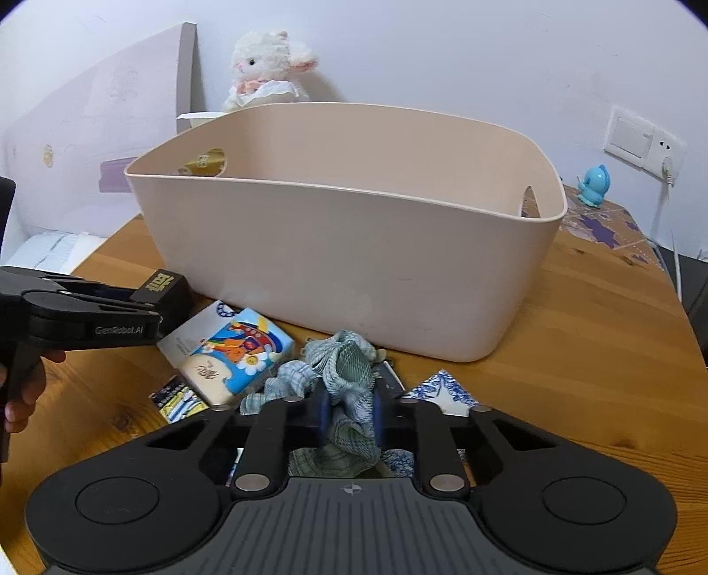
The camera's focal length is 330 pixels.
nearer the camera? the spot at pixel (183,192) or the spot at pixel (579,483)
The spot at pixel (579,483) is in front.
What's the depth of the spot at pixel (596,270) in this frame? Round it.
I'd say 29 centimeters.
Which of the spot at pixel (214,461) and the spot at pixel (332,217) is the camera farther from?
Farther: the spot at pixel (332,217)
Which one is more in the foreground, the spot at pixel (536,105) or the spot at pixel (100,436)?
The spot at pixel (100,436) is nearer the lens.
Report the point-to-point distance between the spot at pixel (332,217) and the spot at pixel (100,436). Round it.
About 21 centimeters.
